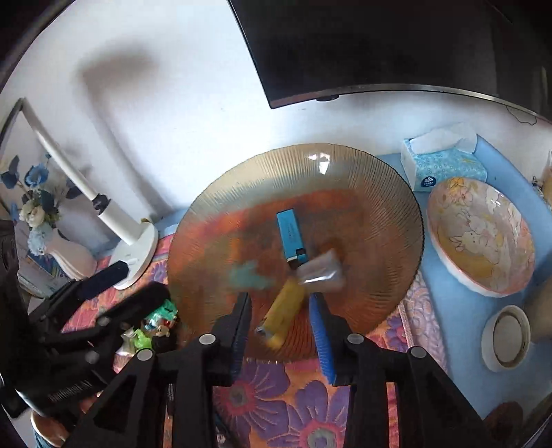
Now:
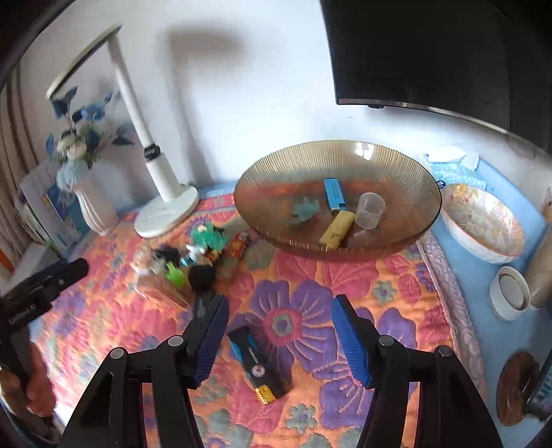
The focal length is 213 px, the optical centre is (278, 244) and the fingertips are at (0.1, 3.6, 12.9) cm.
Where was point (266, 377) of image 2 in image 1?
[227, 444]
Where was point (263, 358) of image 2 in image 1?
[223, 428]
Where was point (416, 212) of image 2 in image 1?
[391, 245]
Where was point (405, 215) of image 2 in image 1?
[380, 248]
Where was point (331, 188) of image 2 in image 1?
[285, 226]
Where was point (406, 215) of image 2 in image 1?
[383, 248]
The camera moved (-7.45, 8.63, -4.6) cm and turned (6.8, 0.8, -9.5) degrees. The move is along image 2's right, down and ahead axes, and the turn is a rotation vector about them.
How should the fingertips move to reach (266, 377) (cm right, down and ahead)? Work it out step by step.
In image 1: (227, 444)
Lens distortion: too large to triangulate
Depth ~ 15.5 cm
Right of the camera ~ -1.0 cm
Down from the camera ~ 11.3 cm
From the fingertips = (right, down, depth) - fingertips = (-1.0, 11.3, 15.5) - (0.1, 3.6, 12.9) = (-1.1, 7.7, 2.6) cm
Would closing now pinch that exact spot? no
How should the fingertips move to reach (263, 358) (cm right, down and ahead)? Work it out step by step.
In image 1: (223, 428)
Lens distortion: too large to triangulate
Depth ~ 17.0 cm
Right of the camera ~ -1.3 cm
Down from the camera ~ 10.2 cm
From the fingertips = (right, down, depth) - fingertips = (-1.3, 10.2, 17.0) - (0.1, 3.6, 12.9) = (-1.4, 6.6, 4.1) cm
Would closing now pinch that exact spot? no
